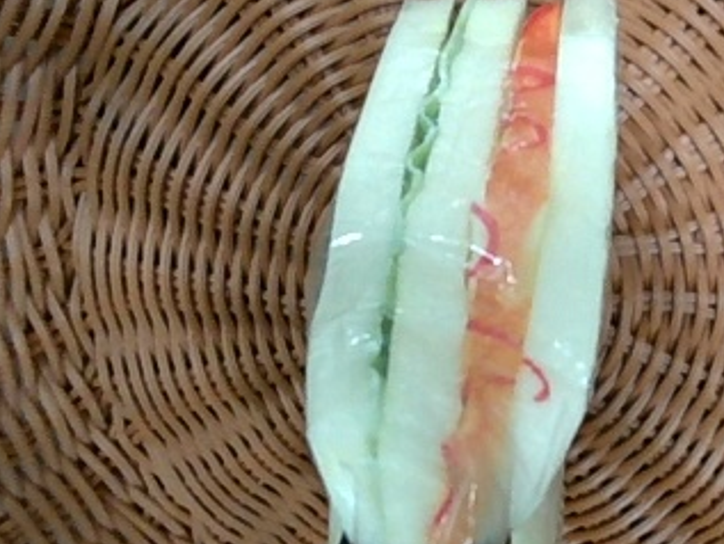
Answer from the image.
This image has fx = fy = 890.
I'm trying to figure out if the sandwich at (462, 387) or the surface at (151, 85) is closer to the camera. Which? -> The sandwich at (462, 387)
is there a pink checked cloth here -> No
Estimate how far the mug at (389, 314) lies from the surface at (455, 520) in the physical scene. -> Mug not visible
